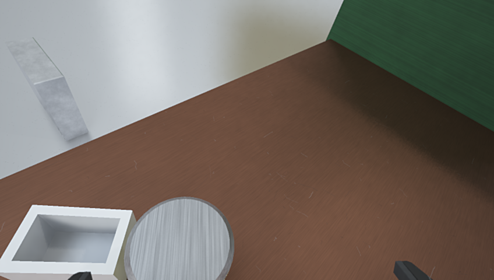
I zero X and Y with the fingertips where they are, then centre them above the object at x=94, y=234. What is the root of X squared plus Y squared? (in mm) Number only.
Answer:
138
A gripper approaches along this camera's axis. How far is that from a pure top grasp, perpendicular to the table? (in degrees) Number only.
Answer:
42
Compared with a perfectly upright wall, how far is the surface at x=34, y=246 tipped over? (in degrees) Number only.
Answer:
0
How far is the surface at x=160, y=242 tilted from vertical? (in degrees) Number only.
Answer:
90
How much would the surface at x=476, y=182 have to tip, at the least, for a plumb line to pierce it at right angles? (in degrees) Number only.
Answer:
0
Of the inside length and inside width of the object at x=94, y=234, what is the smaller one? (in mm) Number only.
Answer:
39
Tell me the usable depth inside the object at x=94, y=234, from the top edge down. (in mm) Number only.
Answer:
42
